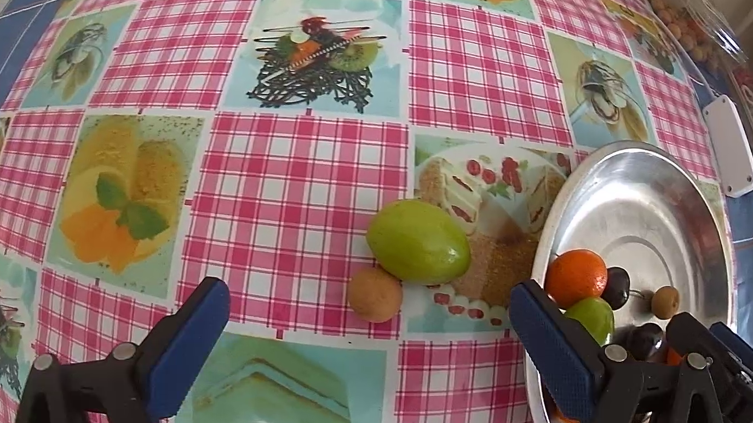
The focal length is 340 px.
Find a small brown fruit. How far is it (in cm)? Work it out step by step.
Position in the image: (374, 293)
Opposite edges: (347, 295), (402, 295)
Apparent size = 402 − 347 = 55 px
True size ≈ 2.6 cm
Distance = focal length × true size / apparent size = 340 × 2.6 / 55 = 16.1 cm
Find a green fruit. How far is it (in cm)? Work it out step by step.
Position in the image: (414, 239)
Opposite edges: (390, 273), (448, 215)
Apparent size = √((448 − 390)² + (273 − 215)²) = 82 px
True size ≈ 3.9 cm
Distance = focal length × true size / apparent size = 340 × 3.9 / 82 = 16.2 cm
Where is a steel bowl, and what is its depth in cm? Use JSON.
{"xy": [630, 204], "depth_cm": 19.9}
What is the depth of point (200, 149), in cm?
19.3
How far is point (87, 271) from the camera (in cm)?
15.7
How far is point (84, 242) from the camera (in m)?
0.163
